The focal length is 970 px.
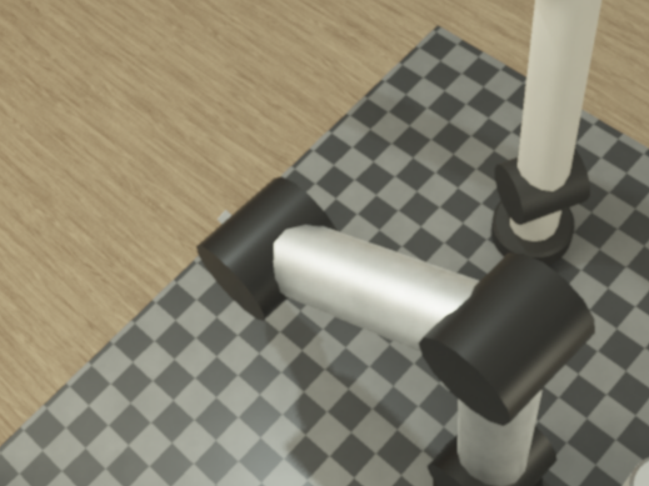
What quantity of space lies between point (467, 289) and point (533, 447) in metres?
0.312

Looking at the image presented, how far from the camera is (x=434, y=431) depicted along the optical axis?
1.161m

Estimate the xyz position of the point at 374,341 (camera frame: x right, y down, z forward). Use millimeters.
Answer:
(62, 124, 1221)

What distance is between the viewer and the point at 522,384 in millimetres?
720

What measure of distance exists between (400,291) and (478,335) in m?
0.083

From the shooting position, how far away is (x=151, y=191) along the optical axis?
2405mm

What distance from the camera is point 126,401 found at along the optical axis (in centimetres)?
120.9

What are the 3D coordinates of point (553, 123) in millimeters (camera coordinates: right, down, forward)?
(237, -125, 1023)

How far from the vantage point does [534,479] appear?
3.325 ft

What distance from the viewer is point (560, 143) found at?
105.3 cm

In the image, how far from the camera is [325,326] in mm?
1237

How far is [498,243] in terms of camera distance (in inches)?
49.12

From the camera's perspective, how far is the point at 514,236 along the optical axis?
1.236 metres

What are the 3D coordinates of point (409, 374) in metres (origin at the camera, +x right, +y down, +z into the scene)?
(0.104, 0.161, 1.197)
